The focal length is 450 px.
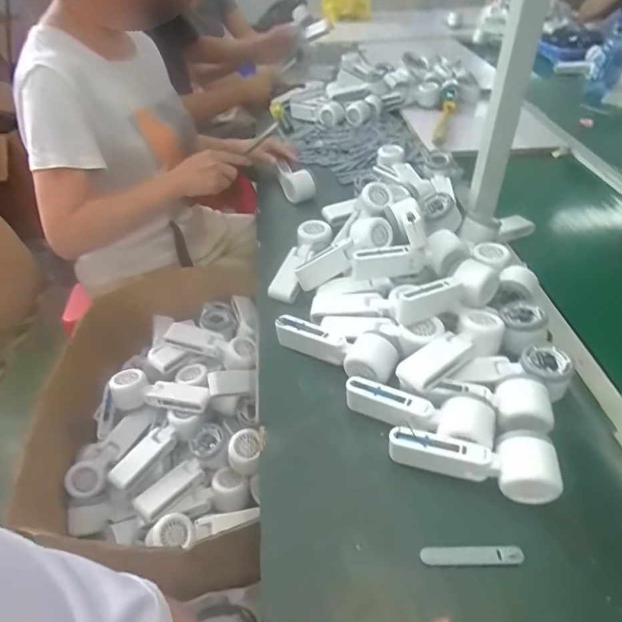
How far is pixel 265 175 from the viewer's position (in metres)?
0.988

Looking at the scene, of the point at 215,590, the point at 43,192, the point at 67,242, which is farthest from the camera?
the point at 67,242

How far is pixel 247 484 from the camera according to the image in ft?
2.320

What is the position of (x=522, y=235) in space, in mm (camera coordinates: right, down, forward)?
(392, -139, 826)

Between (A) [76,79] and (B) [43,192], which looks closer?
(A) [76,79]

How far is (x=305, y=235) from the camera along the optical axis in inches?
29.49

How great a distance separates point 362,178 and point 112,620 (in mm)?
775

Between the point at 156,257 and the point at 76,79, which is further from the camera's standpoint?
the point at 156,257

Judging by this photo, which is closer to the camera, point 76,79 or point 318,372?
point 318,372

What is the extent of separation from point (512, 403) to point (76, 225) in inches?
30.48

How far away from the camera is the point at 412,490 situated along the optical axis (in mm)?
474

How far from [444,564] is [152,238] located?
2.604ft

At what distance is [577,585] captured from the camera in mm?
409

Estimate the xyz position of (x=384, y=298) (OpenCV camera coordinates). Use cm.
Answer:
(10.5, -1.8, 64.7)

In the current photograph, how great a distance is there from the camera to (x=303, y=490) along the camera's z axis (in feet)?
1.668

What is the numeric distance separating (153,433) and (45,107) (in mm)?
590

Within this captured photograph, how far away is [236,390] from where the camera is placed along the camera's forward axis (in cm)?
74.6

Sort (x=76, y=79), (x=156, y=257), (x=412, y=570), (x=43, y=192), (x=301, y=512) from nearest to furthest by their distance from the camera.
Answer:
1. (x=412, y=570)
2. (x=301, y=512)
3. (x=76, y=79)
4. (x=43, y=192)
5. (x=156, y=257)

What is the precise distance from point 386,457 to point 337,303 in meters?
0.241

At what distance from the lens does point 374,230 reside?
27.47 inches

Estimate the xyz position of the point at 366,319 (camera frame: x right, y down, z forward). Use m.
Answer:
(0.076, 0.011, 0.621)

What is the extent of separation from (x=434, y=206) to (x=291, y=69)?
40.54 inches

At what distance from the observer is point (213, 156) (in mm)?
775
